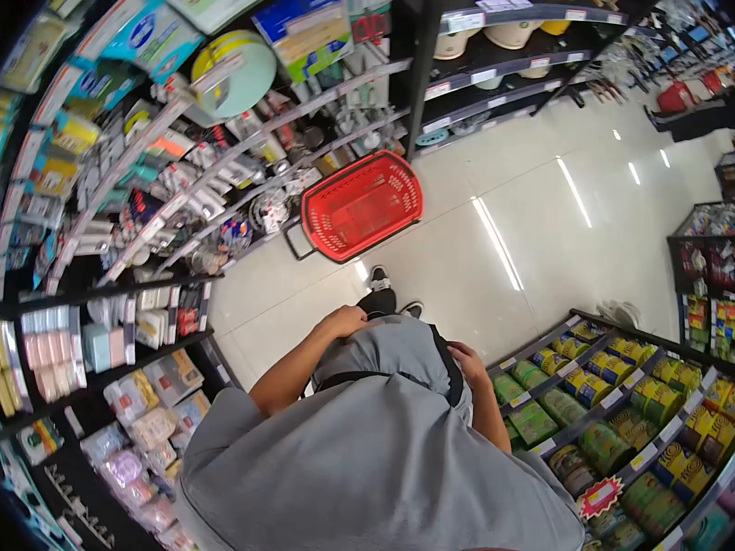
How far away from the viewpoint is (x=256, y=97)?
1.654ft

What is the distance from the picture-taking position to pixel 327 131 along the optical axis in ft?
3.867

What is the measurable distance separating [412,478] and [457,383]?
32.3 cm

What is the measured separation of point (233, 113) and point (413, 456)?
28.58 inches

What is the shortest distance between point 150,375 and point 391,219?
1.376 m

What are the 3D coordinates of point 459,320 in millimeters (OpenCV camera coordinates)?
(517, 255, 1522)

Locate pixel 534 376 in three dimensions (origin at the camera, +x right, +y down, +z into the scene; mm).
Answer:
(735, 453, 1036)

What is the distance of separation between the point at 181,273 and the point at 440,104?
4.588ft

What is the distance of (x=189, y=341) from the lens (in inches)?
51.20

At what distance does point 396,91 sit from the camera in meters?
0.716

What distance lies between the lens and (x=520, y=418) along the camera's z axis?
0.862 m

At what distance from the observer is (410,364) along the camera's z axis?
0.471 meters

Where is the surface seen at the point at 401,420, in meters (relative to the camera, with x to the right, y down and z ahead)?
(0.034, 0.153, 0.268)

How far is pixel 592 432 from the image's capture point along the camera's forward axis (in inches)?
23.13

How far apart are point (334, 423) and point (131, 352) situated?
104.1 centimetres

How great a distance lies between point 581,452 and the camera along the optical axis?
0.562 m

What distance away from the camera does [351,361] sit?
0.489 m
